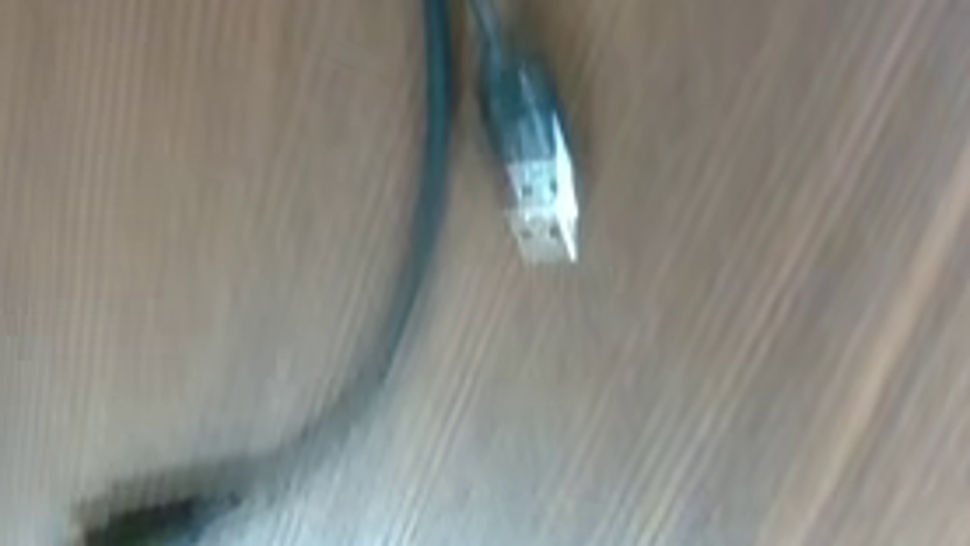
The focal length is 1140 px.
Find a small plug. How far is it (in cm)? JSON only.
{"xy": [523, 117], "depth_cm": 20.6}
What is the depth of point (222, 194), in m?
0.23
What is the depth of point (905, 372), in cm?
21.0
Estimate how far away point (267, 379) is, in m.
0.24
